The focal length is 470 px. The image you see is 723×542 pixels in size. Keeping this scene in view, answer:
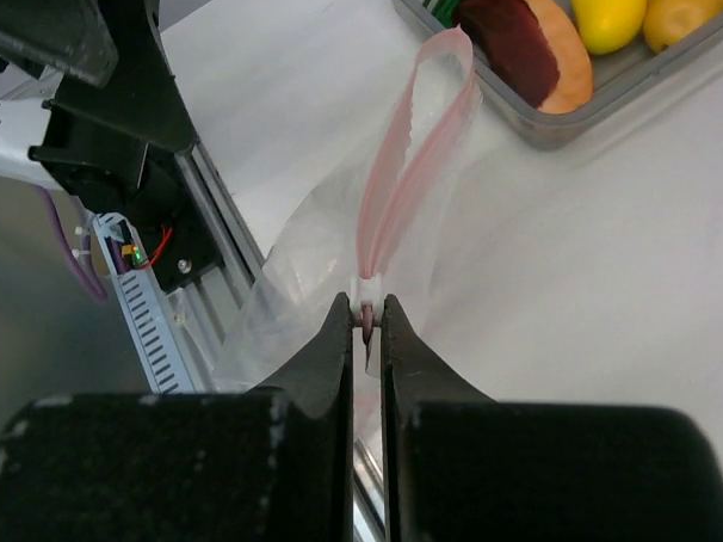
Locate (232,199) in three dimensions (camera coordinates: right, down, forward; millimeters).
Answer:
(-143, -80, 509)

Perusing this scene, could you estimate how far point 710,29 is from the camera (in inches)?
14.21

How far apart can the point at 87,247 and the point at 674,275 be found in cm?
59.1

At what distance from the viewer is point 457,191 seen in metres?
0.458

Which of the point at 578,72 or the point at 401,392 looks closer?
the point at 401,392

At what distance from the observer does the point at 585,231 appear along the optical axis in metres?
0.419

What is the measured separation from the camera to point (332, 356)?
0.103m

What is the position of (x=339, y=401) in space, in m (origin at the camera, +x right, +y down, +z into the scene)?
(-0.004, 0.024, 0.089)

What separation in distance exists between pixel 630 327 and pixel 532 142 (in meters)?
0.196

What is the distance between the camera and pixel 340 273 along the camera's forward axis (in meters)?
0.432

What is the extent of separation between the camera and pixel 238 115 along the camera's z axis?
548mm

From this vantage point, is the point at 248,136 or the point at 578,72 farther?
the point at 248,136

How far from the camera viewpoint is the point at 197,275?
0.479m

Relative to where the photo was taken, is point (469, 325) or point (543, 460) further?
point (469, 325)

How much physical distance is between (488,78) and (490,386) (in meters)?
0.268

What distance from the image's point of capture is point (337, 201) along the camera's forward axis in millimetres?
463

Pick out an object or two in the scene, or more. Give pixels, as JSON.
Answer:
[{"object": "pink zipper", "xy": [401, 166]}]

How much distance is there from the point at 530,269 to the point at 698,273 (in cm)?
13.6
